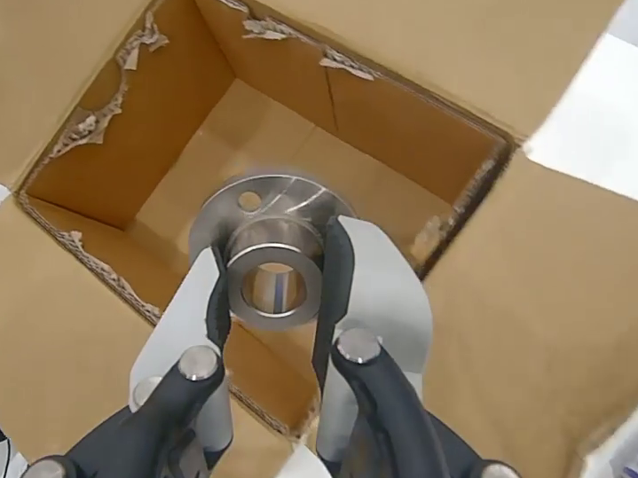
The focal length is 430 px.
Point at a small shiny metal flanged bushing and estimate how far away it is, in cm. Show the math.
Location: (268, 223)
Edges: (237, 316), (290, 174)
Size in the image = sqrt((290 - 237)^2 + (316 - 174)^2) = 152 px
Real size ≈ 4.5 cm
Depth = focal length * real size / size in the image = 430 * 4.5 / 152 = 12.7 cm
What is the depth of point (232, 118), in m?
0.492
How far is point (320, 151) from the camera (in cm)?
46.1
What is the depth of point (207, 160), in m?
0.490
